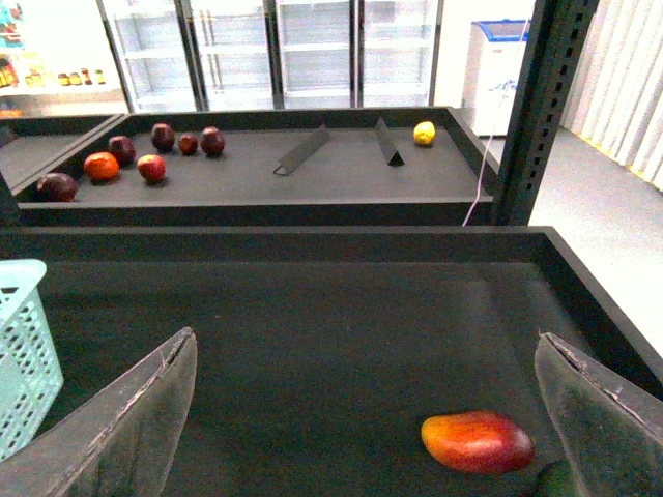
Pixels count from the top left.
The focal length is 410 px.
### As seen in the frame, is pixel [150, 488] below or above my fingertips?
below

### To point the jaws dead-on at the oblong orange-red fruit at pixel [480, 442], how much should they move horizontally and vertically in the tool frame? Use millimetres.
right 156 / down 341

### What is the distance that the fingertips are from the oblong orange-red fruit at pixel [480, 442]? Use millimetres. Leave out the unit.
432

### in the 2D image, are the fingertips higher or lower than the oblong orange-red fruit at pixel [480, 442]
higher

